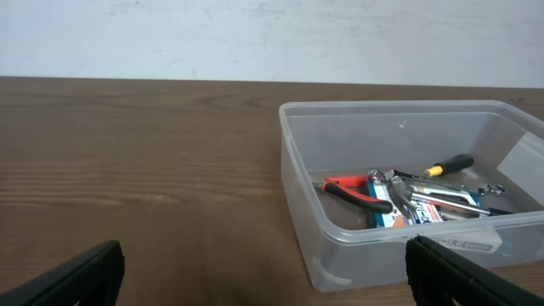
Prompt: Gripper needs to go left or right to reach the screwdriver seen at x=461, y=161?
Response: right

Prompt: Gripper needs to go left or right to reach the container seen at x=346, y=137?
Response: right

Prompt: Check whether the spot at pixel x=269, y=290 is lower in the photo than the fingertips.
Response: yes

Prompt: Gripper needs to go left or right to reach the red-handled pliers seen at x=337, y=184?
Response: right

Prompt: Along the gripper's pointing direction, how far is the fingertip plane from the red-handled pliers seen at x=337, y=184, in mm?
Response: approximately 227 mm

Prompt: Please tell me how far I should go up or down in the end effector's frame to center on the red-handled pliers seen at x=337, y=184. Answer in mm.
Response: down: 117 mm

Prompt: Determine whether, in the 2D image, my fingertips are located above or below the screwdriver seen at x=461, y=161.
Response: below

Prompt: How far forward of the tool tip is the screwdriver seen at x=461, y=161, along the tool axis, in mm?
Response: approximately 272 mm

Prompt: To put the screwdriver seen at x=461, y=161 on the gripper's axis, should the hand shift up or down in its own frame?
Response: down

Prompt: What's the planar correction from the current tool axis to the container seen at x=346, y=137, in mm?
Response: right: 92 mm, down: 64 mm

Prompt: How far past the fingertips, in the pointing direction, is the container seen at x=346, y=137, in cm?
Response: approximately 25.5 cm

